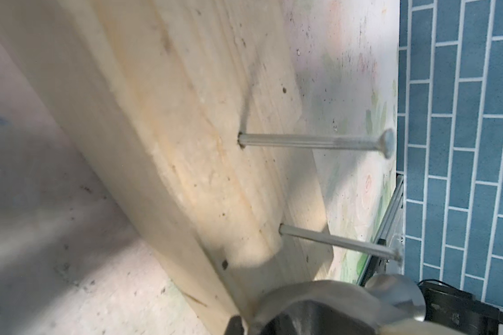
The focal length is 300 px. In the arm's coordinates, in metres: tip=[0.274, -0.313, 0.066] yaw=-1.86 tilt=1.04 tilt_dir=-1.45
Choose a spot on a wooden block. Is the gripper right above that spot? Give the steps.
Wooden block: pixel (142, 37)
Spot straight below the gripper: (210, 298)
Gap right in the image: about -0.029 m
Gap up in the image: about 0.077 m
Image right, in the arm's axes = (cos(yaw), sin(yaw)) = (cos(-1.86), sin(-1.86)) = (-0.285, -0.958)
Image up, in the arm's axes = (-sin(yaw), cos(yaw)) = (0.958, -0.285)
Move = gap right * image right + gap up * image up = -0.029 * (-0.285, -0.958) + 0.077 * (0.958, -0.285) = (0.082, 0.006) m
Target = tip + move = (0.274, -0.313) + (0.082, 0.006) = (0.356, -0.307) m
Length of the move = sqrt(0.082^2 + 0.006^2) = 0.082 m
Lined up (within 0.02 m)? 0.082 >= 0.02, so no
